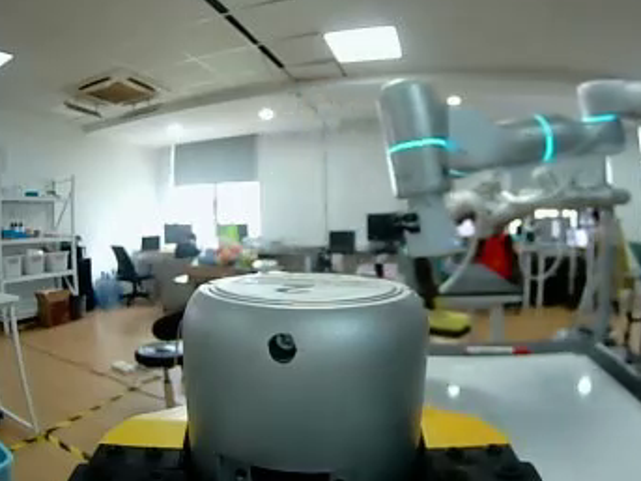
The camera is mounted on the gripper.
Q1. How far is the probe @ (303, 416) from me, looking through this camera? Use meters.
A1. About 0.067 meters from the camera.

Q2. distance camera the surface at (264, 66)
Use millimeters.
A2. The camera is 3640 millimeters from the surface at (264, 66).

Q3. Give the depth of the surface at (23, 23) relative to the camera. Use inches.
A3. Maybe 78.0 inches.

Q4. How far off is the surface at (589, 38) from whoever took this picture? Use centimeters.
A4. 251.1 centimeters from the camera.

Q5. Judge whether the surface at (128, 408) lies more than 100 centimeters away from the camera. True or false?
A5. true

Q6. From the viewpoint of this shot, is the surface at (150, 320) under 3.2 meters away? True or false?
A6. false

